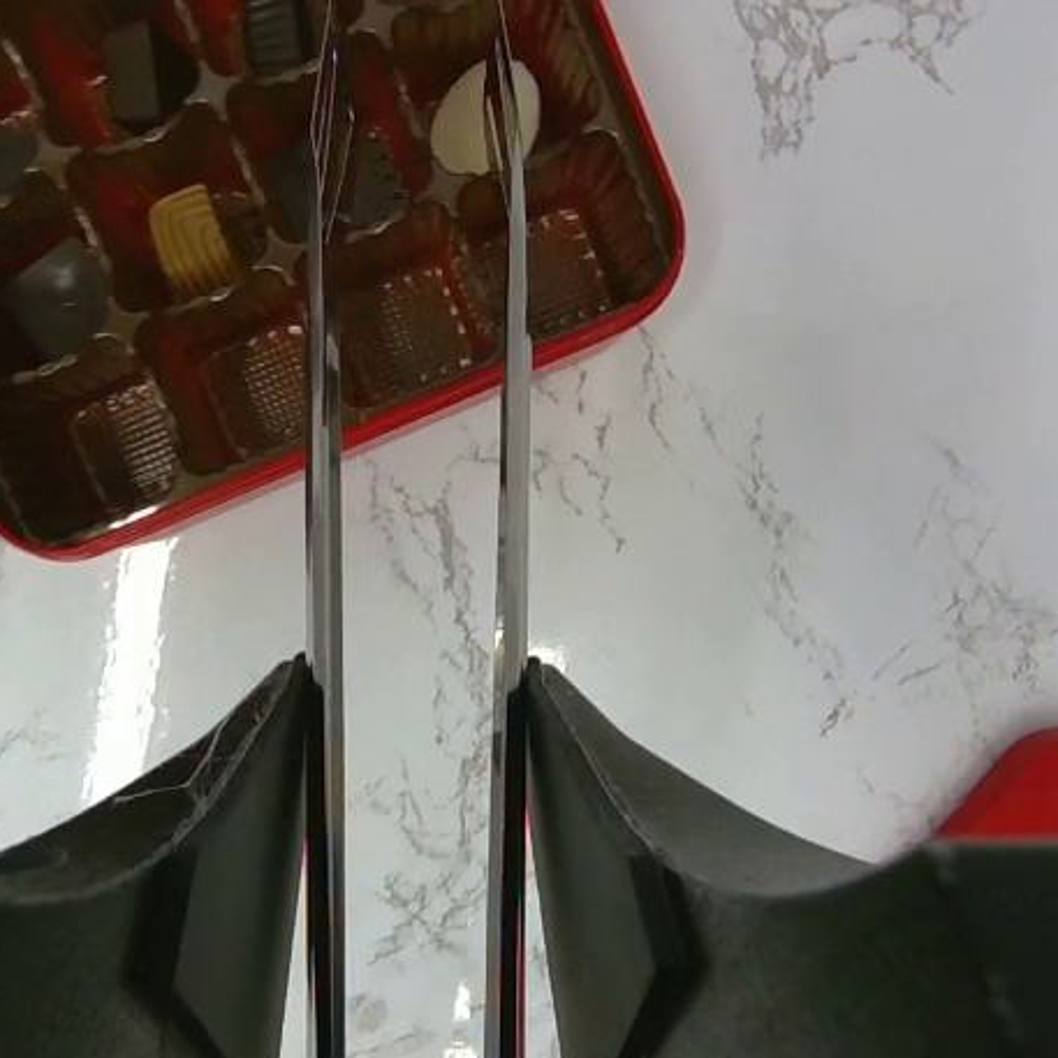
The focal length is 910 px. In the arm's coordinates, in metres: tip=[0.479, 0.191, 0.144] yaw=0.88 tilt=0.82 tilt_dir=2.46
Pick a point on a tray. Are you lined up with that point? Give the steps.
Tray: at (103, 422)
Where the gripper would land if lowered straight down: (422, 607)
Error right in the picture ≈ -0.094 m
Error up in the picture ≈ 0.056 m
Picture right, in the arm's axes = (cos(yaw), sin(yaw)) = (cos(0.88), sin(0.88)) = (0.637, 0.771)
Picture up, in the arm's axes = (-sin(yaw), cos(yaw)) = (-0.771, 0.637)
Move = error right × picture right + error up × picture up = -0.094 × (0.637, 0.771) + 0.056 × (-0.771, 0.637) = (-0.103, -0.037) m
New position = tip + move = (0.479, 0.191) + (-0.103, -0.037) = (0.376, 0.154) m
Distance to move = √((-0.103)² + (-0.037)²) = 0.109 m
Lined up (within 0.02 m)? 0.109 ≥ 0.02, so no
